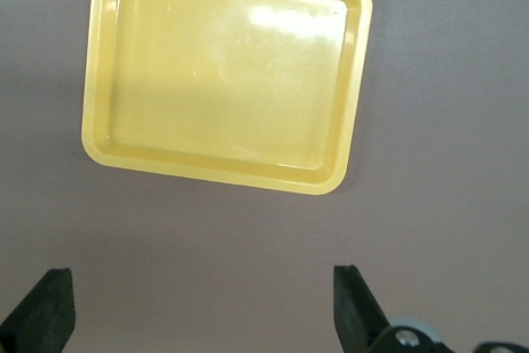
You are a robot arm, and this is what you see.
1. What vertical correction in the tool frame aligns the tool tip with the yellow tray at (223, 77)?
5.8cm up
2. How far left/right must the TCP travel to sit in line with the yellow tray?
0.3cm right
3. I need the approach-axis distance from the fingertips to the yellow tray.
40.5cm
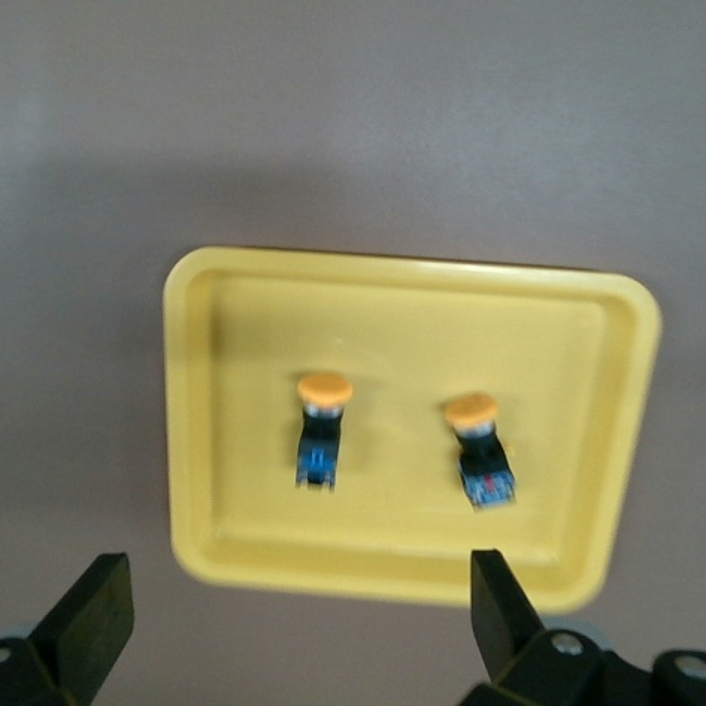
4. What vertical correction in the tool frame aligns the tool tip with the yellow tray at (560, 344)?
3.5cm up
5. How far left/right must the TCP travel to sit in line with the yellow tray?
17.1cm right
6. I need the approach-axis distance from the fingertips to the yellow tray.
25.2cm
